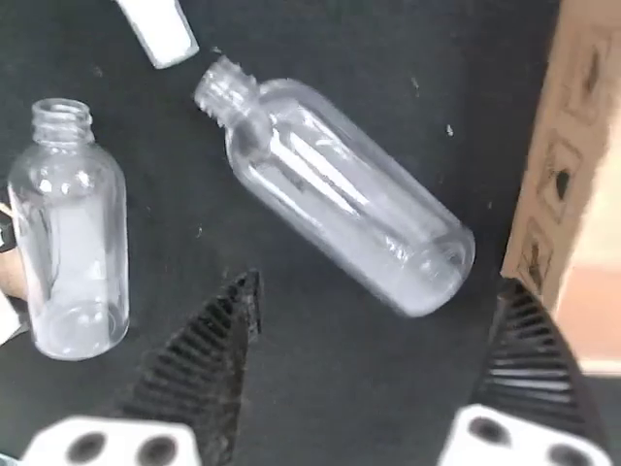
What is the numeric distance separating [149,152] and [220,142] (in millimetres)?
31

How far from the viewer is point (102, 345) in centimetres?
20.6

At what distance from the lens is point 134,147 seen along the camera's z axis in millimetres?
183

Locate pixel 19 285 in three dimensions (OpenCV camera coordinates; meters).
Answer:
(-0.143, 0.029, 0.221)

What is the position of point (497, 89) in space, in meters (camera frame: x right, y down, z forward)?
(0.072, -0.052, 0.165)

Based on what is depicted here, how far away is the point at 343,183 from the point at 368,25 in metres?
0.058

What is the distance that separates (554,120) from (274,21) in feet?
0.340

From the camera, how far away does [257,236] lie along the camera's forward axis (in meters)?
0.200

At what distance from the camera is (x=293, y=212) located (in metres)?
0.186

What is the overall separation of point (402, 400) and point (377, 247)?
0.109 meters

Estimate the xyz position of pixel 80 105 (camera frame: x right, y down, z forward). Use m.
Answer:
(-0.084, -0.046, 0.164)

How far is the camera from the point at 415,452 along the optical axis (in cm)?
26.3

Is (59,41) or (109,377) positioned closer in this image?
(59,41)

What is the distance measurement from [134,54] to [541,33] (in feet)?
0.485

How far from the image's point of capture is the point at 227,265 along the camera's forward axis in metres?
0.208

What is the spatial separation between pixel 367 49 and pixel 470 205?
0.255 ft

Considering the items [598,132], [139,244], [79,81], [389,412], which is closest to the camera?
[598,132]

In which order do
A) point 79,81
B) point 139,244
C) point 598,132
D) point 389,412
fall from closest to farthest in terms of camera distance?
point 598,132 → point 79,81 → point 139,244 → point 389,412

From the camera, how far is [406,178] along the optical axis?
18.1cm

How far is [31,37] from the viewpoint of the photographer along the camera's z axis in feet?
0.542

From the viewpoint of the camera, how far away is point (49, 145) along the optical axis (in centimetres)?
15.9

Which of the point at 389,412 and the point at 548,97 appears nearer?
the point at 548,97

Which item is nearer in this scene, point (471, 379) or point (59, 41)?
point (59, 41)
